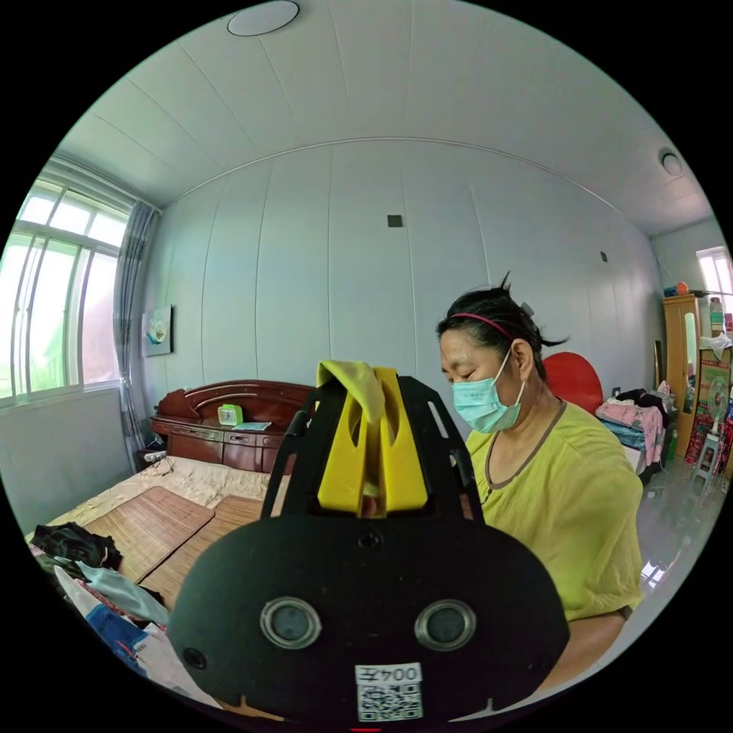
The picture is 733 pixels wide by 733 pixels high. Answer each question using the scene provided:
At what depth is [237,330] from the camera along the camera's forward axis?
189.3 centimetres

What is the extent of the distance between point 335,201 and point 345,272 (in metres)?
0.801

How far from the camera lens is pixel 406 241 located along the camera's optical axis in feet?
5.390

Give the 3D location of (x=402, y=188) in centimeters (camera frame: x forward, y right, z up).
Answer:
(158.1, 29.3, 175.4)

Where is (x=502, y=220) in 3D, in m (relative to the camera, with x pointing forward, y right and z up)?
(1.513, 1.262, 1.463)

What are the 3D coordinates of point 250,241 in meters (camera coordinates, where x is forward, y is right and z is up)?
(1.792, -1.259, 1.373)

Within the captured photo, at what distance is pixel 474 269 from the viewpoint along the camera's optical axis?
5.279 ft

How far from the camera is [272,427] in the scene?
179.0cm

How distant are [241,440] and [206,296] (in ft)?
5.347

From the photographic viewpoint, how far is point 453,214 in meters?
1.566

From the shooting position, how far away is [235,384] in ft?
6.150

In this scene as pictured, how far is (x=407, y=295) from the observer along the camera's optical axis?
1.694 metres

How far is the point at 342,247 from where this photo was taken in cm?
170.5

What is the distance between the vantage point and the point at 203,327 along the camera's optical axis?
1.941m

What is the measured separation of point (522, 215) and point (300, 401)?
2.816 metres

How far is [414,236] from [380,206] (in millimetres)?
444

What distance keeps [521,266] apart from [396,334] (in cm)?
137.2

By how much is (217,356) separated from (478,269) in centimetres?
269.6
